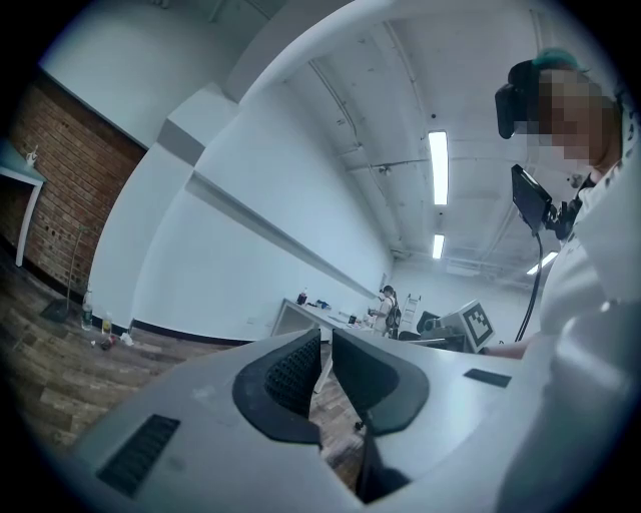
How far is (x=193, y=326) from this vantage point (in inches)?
45.56

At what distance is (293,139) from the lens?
1.542 meters

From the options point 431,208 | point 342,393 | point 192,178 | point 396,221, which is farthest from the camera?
point 396,221

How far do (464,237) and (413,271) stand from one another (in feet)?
6.451

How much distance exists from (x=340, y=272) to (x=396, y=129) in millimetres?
2408

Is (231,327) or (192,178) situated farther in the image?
(231,327)

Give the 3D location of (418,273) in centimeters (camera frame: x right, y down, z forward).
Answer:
(308.8, 52.9, 449.5)

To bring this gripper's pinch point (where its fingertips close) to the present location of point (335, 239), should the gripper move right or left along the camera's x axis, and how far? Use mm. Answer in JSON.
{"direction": "right", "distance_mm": 174}

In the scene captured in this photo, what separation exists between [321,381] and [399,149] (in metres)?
3.152

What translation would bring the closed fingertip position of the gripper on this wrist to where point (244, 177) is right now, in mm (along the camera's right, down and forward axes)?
(-752, -801, 1135)

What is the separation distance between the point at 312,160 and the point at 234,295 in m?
1.912

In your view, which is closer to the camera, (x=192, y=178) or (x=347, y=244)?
(x=192, y=178)

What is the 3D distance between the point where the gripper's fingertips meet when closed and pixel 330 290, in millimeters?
2691

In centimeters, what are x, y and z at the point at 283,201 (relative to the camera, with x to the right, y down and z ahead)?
(-44.8, -62.1, 162.6)

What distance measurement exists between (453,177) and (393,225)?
1730mm

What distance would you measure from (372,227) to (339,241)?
131.8cm

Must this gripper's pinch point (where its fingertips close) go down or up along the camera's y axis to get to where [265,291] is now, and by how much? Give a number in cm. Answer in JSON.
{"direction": "down", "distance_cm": 36.6}

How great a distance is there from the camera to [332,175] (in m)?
2.143

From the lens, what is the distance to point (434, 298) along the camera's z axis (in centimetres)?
393.7

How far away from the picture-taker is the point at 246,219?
4.842 feet

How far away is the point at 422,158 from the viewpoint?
182.6cm

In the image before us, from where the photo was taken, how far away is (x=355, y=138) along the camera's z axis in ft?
5.809

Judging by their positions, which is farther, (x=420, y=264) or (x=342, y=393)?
(x=420, y=264)

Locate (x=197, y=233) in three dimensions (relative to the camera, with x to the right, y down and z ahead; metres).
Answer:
(-1.136, -0.207, 1.133)

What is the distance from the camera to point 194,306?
1.167 meters

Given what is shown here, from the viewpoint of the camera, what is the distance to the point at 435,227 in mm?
3158

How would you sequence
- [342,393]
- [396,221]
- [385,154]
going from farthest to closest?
[396,221]
[385,154]
[342,393]
